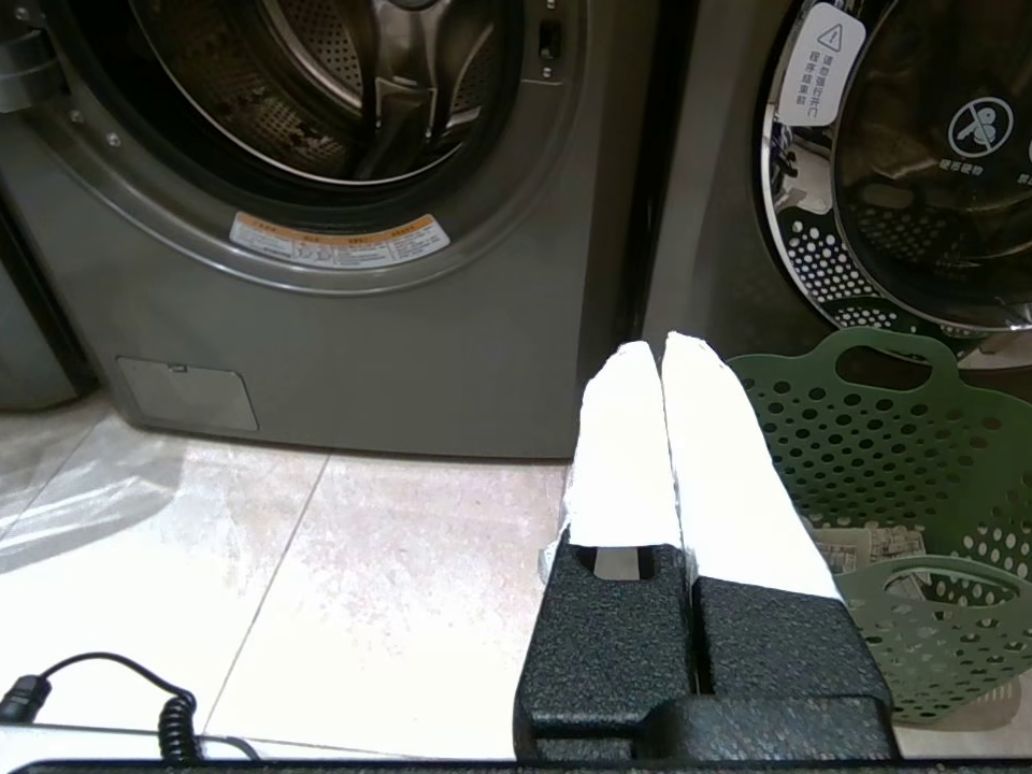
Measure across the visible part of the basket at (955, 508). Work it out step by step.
Real size ≈ 36.6 cm
Edge pixels: (868, 328), (1031, 667)
Size in the image = √((1031 − 868)² + (667 − 328)²) = 376 px
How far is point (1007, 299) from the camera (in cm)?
75.9
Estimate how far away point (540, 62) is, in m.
0.674
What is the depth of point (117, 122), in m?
0.703
